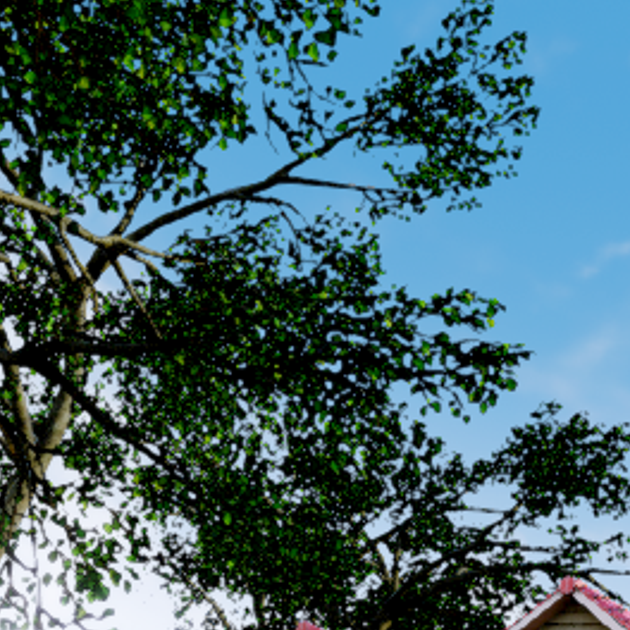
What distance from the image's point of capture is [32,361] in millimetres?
8404

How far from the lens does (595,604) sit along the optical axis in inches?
528

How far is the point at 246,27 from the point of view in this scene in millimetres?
27425

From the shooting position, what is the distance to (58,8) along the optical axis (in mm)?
9032

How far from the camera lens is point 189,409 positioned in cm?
2456

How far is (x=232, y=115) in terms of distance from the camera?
818 cm

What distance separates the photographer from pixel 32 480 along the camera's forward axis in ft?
28.0

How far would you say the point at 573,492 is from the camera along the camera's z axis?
26.5m
